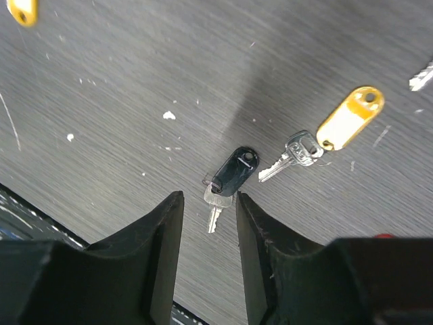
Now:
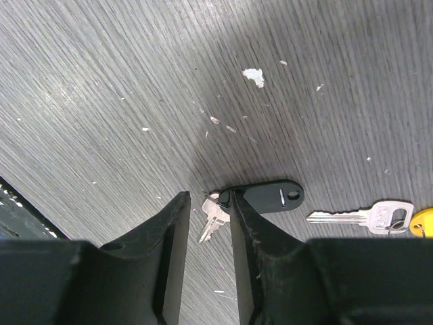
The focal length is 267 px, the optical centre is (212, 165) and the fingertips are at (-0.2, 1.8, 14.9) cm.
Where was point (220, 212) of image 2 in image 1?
[217, 199]
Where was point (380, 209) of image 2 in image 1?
[292, 146]
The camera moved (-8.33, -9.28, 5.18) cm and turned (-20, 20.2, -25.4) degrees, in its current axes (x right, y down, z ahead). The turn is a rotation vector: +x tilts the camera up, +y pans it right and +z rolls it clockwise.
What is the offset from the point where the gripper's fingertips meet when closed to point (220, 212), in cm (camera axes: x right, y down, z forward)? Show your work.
In image 1: (217, 199)
Lens distortion: small
Without the rotation = (217, 199) rotated by (20, -20.2, 25.4) degrees = (126, 82)
Disparity in y = 82 - 212 = -130 px
Pixels from centre = 82 - 165 = -83 px
Depth = (focal length * move down - pixels from centre * move ahead) / disparity = (267 * (-9.28) - (-83) * 5.18) / (-130) = (-2477.76 - (-429.94)) / (-130) = -2047.82 / (-130) = 15.8 cm
Right of the camera = (x - centre x) * depth / focal length = (220 - 212) * 15.8 / 267 = 0.5 cm
Down from the camera = (y - centre y) * depth / focal length = (212 - 165) * 15.8 / 267 = 2.8 cm
Offset = (right, down, depth) - fingertips = (0.5, 2.8, 15.8) - (-0.2, 1.8, 14.9) = (0.7, 1.0, 0.9) cm
Between the fingers? maybe
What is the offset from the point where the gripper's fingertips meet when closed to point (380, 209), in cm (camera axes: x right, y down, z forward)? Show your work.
In image 1: (292, 146)
Lens distortion: small
Without the rotation = (292, 146) rotated by (20, -20.2, 25.4) degrees = (221, 69)
Disparity in x = 221 - 380 = -159 px
Pixels from centre = 221 - 212 = 9 px
Depth = (focal length * move right - pixels from centre * move ahead) / disparity = (267 * (-8.33) - 9 * 5.18) / (-159) = (-2224.11 - 46.62) / (-159) = -2270.73 / (-159) = 14.3 cm
Right of the camera = (x - centre x) * depth / focal length = (380 - 212) * 14.3 / 267 = 9.0 cm
Down from the camera = (y - centre y) * depth / focal length = (209 - 165) * 14.3 / 267 = 2.4 cm
Offset = (right, down, depth) - fingertips = (9.0, 2.4, 14.3) - (-0.2, 1.8, 14.9) = (9.2, 0.6, -0.6) cm
Between the fingers? no
